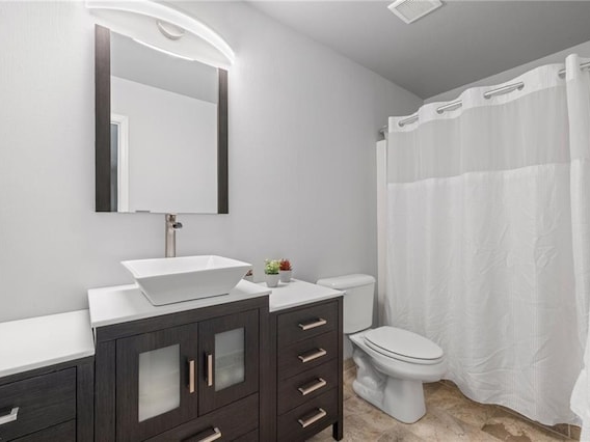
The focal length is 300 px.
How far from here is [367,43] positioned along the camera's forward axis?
217 centimetres

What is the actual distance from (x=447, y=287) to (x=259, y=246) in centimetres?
135

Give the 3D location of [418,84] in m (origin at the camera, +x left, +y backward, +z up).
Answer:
(-1.15, -2.80, 1.28)

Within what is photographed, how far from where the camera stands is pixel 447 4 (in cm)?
177

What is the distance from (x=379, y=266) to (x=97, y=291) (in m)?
2.05

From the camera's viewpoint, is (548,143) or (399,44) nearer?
(548,143)

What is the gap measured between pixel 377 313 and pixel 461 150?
1.46m

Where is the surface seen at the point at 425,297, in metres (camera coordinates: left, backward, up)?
(-0.95, -2.19, -0.56)

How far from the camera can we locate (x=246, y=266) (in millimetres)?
1189

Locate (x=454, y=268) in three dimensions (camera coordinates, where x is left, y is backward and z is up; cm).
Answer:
(-109, -204, -32)

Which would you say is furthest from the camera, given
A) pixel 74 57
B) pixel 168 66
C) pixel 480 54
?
pixel 480 54

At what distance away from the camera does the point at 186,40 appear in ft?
5.03

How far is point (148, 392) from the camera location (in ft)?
3.40

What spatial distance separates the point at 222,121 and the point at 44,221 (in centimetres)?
95

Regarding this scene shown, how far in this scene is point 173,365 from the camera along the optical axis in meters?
1.09

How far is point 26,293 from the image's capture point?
118cm

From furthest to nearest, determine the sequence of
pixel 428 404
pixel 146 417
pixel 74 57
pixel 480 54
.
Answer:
pixel 480 54 → pixel 428 404 → pixel 74 57 → pixel 146 417

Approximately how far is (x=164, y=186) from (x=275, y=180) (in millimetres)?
684

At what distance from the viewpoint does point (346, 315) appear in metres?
2.11

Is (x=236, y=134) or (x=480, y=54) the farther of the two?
(x=480, y=54)

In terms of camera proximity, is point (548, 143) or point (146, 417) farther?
point (548, 143)

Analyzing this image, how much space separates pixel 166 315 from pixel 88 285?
52cm

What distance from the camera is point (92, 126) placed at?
1328 mm
